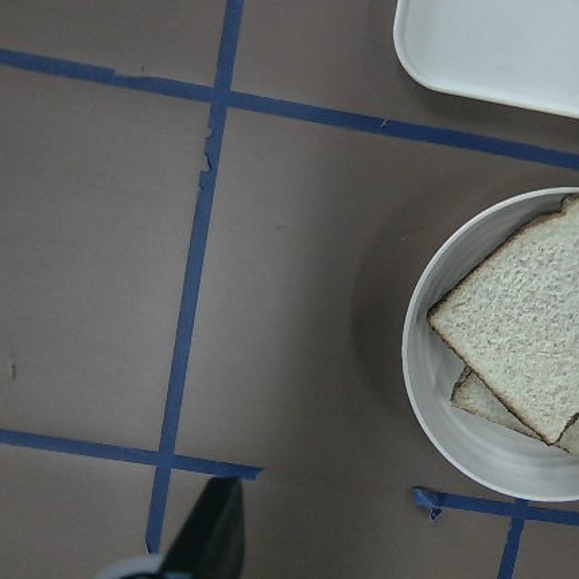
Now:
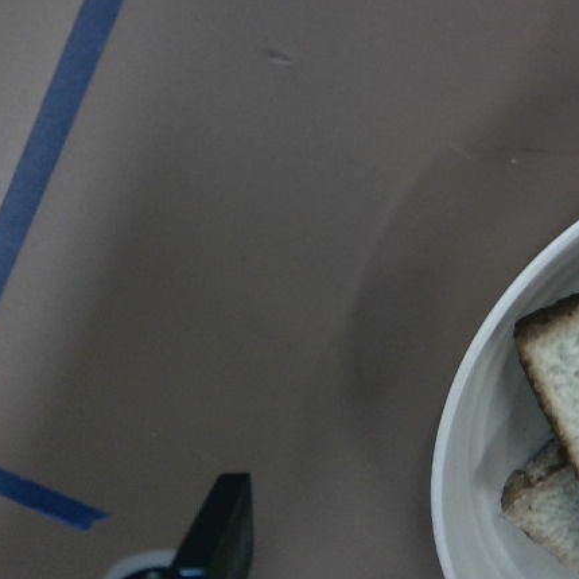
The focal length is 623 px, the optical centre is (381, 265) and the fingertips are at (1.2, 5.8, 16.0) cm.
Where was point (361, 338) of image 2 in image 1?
[357, 341]
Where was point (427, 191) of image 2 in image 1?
[367, 264]
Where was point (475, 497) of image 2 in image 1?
[439, 402]
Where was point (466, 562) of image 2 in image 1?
[443, 435]
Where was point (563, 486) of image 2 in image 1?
[475, 382]
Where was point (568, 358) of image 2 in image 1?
[451, 320]
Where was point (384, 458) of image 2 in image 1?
[388, 397]
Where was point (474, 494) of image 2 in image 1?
[437, 401]
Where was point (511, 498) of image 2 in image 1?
[454, 396]
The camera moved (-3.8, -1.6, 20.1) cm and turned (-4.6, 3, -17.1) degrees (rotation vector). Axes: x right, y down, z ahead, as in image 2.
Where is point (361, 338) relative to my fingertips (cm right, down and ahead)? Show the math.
In image 1: (357, 341)
Lens distortion: small
Corrected for the turn = (357, 341) rotated by (4.6, -3, 17.1) degrees = (311, 276)
Disparity in y = 276 - 338 = -62 px
Pixels from centre = 276 - 265 = 11 px
Depth = (focal length · move down - pixels from centre · move ahead) / disparity = (623 · (-1.6) - 11 · 20.1) / (-62) = (-996.8 - 221.1) / (-62) = -1217.9 / (-62) = 19.6 cm
Right of the camera = (x - centre x) · depth / focal length = (361 - 381) · 19.6 / 623 = -0.6 cm
Down from the camera = (y - centre y) · depth / focal length = (338 - 265) · 19.6 / 623 = 2.3 cm
Offset = (right, down, depth) - fingertips = (-0.6, 2.3, 19.6) - (1.2, 5.8, 16.0) = (-1.8, -3.5, 3.6) cm
If I closed now, would that point be between the fingertips? no
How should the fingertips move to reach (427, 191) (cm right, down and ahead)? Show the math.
In image 1: (367, 264)
Lens distortion: small
Corrected for the turn = (367, 264) rotated by (4.6, -3, 17.1) degrees = (343, 206)
Disparity in x = 343 - 427 = -84 px
Pixels from centre = 343 - 381 = -38 px
Depth = (focal length · move right - pixels from centre · move ahead) / disparity = (623 · (-3.8) - (-38) · 20.1) / (-84) = (-2367.4 - (-763.8)) / (-84) = -1603.6 / (-84) = 19.1 cm
Right of the camera = (x - centre x) · depth / focal length = (427 - 381) · 19.1 / 623 = 1.4 cm
Down from the camera = (y - centre y) · depth / focal length = (191 - 265) · 19.1 / 623 = -2.3 cm
Offset = (right, down, depth) - fingertips = (1.4, -2.3, 19.1) - (1.2, 5.8, 16.0) = (0.2, -8.1, 3.1) cm
If I closed now, would that point be between the fingertips? no
